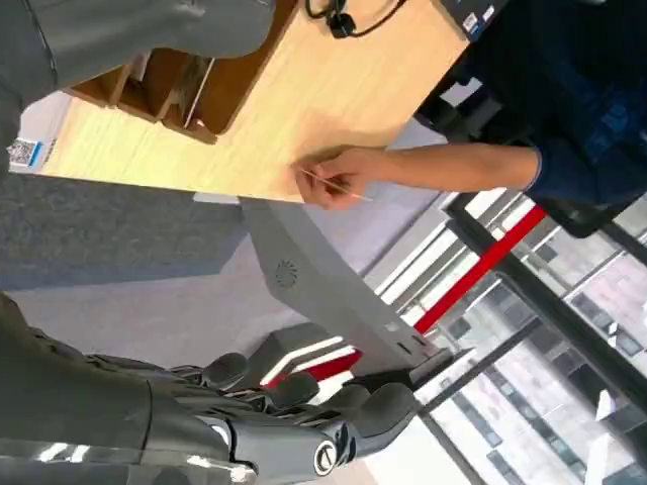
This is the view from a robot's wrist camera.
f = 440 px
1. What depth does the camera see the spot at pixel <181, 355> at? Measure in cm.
Roughly 265.4 centimeters.
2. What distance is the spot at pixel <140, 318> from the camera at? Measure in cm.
Looks like 207.2 centimeters.
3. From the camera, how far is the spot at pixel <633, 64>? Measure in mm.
It's 663 millimeters away.
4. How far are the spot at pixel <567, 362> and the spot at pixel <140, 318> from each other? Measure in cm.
roughly 302.8 centimeters
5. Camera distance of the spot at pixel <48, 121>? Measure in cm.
Its depth is about 28.6 centimeters.
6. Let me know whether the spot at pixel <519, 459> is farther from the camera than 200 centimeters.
Yes
